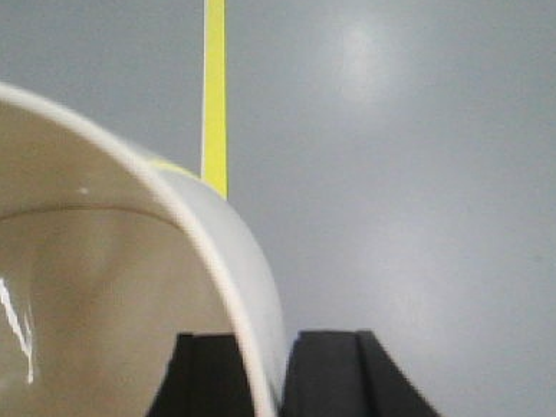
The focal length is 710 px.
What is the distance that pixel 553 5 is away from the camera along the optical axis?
1840 millimetres

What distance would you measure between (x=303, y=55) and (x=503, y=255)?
0.731 metres

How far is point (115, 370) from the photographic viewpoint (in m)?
0.210

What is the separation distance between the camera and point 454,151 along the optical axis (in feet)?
5.009

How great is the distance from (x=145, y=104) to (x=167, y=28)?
0.302m

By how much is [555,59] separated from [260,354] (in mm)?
1764

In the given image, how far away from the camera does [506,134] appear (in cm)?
154.9

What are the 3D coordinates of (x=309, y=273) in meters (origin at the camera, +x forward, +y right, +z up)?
(1.343, 0.060, -0.122)

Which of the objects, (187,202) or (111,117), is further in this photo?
(111,117)

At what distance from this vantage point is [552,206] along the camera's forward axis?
141.1cm

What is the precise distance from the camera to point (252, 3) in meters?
1.934

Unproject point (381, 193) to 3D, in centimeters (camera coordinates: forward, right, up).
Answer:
(146.2, 21.3, 3.1)

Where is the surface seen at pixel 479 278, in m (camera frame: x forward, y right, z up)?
(1.314, 0.368, -0.127)

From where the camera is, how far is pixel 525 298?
4.206 ft

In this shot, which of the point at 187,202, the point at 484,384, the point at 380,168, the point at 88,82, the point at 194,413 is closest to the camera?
the point at 194,413

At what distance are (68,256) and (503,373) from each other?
1.111 metres

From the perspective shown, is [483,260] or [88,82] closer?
[483,260]

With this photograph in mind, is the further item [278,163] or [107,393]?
[278,163]

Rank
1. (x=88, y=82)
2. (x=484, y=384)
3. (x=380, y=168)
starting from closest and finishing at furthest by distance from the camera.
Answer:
(x=484, y=384), (x=380, y=168), (x=88, y=82)

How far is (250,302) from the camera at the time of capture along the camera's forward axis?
117 millimetres

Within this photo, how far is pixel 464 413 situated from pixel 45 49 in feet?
4.408

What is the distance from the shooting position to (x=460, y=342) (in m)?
1.233

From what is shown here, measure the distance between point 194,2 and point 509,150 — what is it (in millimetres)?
948
